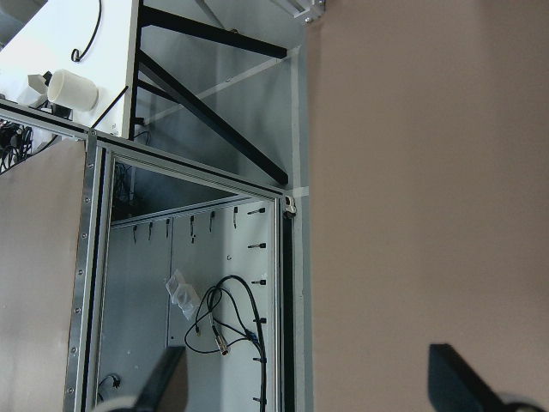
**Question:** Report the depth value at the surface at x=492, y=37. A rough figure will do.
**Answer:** about 400 millimeters

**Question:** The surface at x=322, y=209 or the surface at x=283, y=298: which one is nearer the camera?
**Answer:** the surface at x=322, y=209

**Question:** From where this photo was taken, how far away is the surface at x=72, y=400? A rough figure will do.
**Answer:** about 721 millimeters

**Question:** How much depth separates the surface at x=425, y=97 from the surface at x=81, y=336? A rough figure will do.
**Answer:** about 307 millimeters

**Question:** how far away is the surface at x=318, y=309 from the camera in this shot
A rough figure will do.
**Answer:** about 476 millimeters

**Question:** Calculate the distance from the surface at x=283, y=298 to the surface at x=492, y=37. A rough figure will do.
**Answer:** about 990 millimeters

